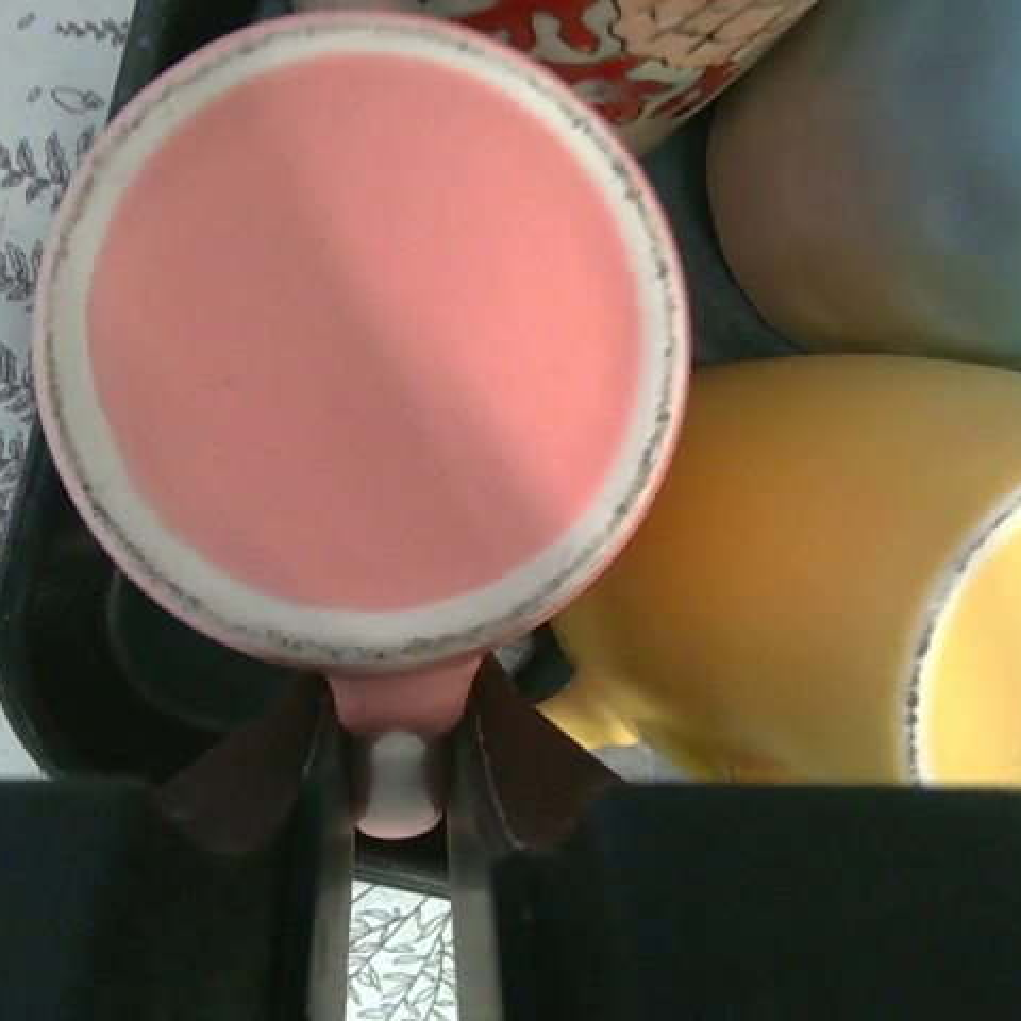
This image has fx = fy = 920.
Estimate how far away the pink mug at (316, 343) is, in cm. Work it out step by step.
Physical span ≈ 5.8 cm
Endpoints: (35, 343), (688, 343)
Span in pixels = 688 - 35 = 653 px
Distance = focal length · physical span / span in pixels = 920 · 5.8 / 653 = 8.2 cm
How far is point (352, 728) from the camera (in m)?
0.107
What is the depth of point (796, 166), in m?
0.153
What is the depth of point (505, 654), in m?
0.194
